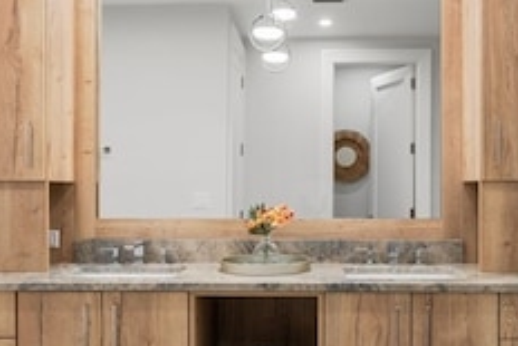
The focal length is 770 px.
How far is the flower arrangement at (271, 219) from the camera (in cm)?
313.7
